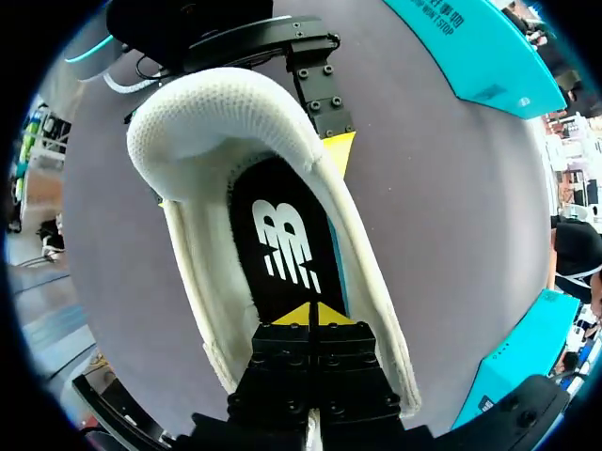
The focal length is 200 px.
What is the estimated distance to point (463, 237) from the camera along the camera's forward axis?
0.546ft

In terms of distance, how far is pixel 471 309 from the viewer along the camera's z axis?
6.90 inches

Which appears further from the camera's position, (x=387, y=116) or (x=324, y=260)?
(x=387, y=116)

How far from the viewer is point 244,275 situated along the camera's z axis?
0.119 metres

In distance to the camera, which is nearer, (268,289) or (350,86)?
(268,289)

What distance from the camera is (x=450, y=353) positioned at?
0.583 feet

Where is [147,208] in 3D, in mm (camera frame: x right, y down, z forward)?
(-159, -22, 137)

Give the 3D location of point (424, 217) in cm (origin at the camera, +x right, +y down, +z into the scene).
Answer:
(10.0, -1.2, 16.0)

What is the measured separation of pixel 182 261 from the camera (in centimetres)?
8.3

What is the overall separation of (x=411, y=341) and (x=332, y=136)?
20.5cm

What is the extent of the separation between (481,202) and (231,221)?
0.820 feet

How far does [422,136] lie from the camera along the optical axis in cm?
15.6

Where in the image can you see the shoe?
(189, 123)

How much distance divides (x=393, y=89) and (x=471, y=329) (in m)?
0.307

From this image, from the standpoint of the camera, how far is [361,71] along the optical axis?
14.7 cm

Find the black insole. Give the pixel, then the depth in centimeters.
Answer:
(283, 236), 11.5 centimeters

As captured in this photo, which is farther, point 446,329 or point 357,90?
point 446,329

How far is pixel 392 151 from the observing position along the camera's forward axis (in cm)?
15.4

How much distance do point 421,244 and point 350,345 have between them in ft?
0.417
